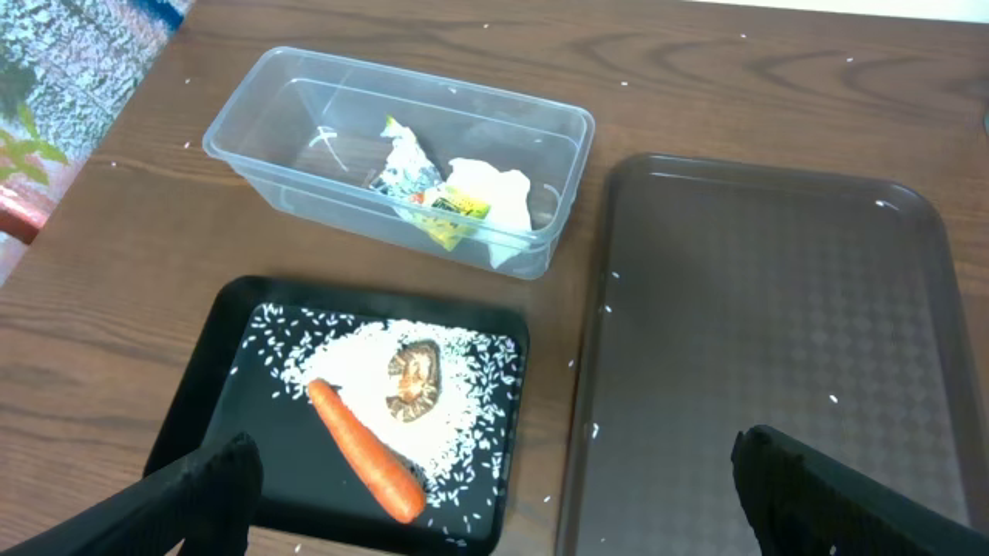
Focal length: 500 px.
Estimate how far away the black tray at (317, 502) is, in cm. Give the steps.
Actual size ~ 27.1 cm
Edge pixels: (178, 391), (513, 439)
Size in the image = sqrt((513 - 178)**2 + (439 - 391)**2) = 338 px
Distance = focal length * actual size / size in the image = 500 * 27.1 / 338 = 40.1 cm
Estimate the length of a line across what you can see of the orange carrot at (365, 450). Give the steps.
Actual size ~ 13.7 cm
Edge pixels: (310, 382), (417, 515)
Size in the image = sqrt((417 - 310)**2 + (515 - 382)**2) = 171 px
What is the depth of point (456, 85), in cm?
43.5
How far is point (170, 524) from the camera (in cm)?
7.1
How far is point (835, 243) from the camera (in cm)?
45.0
